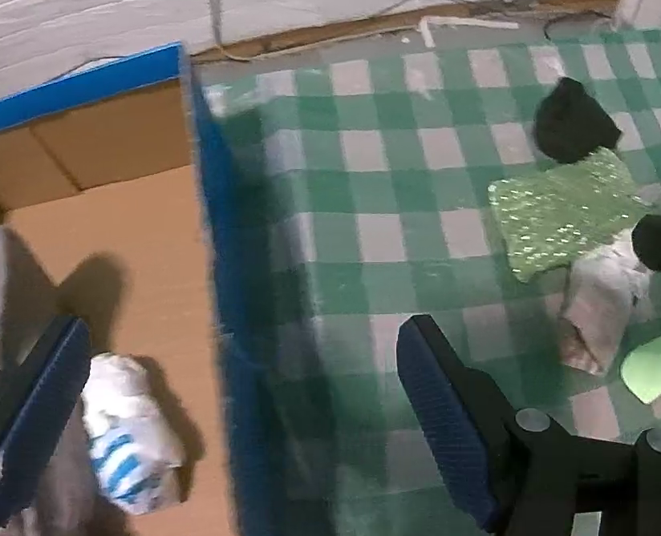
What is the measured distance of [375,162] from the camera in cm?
34.0

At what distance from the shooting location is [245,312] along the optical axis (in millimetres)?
292

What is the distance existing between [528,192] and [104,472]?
31.2 cm

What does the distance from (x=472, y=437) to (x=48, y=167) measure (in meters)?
0.349

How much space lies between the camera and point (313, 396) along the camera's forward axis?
0.882ft

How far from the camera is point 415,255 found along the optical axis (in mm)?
313

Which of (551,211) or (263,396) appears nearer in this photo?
(263,396)

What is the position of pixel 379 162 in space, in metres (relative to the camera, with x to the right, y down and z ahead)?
(0.036, -0.073, 0.341)

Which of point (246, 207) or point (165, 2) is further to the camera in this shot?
point (165, 2)

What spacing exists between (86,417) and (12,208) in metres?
0.219

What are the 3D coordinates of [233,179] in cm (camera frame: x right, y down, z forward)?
(-6.8, -6.2, 33.6)

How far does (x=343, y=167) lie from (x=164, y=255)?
13.8cm

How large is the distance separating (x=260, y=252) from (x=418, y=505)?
0.183 metres

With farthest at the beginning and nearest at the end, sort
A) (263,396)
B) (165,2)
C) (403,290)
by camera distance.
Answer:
(165,2) > (403,290) > (263,396)

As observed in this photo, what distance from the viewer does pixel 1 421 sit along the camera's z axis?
67 millimetres

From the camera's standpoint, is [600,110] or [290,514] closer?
[290,514]

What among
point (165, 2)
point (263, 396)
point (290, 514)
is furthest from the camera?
point (165, 2)

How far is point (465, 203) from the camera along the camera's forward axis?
1.097 feet

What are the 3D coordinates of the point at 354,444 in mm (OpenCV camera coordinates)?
(16, 96, 256)

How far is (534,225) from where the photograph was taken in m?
0.312

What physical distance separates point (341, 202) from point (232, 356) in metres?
0.157

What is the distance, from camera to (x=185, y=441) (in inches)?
10.68

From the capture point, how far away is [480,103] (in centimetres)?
36.5
